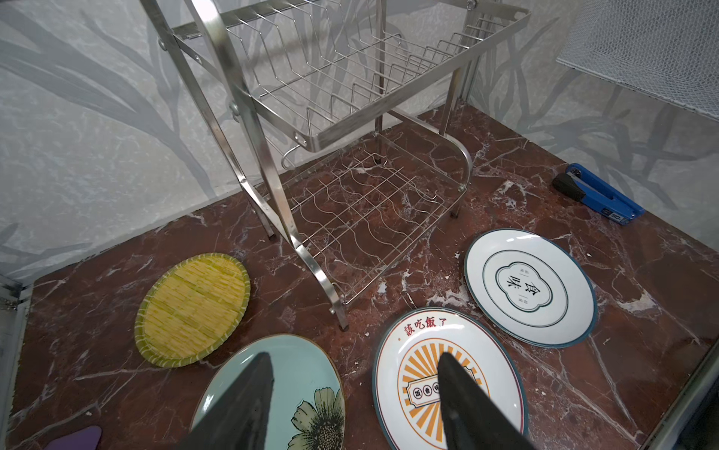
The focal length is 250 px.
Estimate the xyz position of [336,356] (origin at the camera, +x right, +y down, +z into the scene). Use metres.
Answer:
(-0.033, 0.188, 0.384)

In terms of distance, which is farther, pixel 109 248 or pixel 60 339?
pixel 109 248

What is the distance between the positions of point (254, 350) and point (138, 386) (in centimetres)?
17.7

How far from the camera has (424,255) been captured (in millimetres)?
482

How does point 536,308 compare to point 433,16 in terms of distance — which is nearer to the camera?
point 536,308

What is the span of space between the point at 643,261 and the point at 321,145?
63.2cm

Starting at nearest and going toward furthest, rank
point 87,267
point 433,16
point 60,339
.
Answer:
point 60,339 → point 87,267 → point 433,16

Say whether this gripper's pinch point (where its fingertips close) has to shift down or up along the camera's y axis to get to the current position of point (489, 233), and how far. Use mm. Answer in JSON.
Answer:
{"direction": "up", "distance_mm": 34}

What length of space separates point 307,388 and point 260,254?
24.5 centimetres

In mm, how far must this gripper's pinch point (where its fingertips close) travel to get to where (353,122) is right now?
139

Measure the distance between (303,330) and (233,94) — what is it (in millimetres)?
338

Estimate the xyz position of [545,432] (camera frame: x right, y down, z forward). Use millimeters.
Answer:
(242, 251, 325)

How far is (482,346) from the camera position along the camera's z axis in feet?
1.23

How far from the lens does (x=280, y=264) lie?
0.48 m

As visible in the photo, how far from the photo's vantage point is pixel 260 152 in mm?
215

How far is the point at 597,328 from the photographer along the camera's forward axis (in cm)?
39.7

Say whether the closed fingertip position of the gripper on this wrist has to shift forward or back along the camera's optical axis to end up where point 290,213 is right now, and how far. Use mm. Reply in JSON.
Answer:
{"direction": "forward", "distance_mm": 182}

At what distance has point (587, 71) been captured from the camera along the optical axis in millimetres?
473

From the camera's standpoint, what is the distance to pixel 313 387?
353mm

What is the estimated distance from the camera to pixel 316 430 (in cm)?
32.6

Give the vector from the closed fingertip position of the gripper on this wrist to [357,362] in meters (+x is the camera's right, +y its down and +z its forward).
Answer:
(-0.001, 0.143, 0.285)

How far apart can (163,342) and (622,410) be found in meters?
0.66

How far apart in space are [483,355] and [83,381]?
0.60 metres

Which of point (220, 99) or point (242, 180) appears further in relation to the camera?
point (220, 99)

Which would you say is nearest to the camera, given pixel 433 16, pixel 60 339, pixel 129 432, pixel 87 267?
pixel 129 432

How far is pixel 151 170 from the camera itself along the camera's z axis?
0.51 m

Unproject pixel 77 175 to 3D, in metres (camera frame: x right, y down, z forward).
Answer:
(-0.501, -0.082, 0.449)
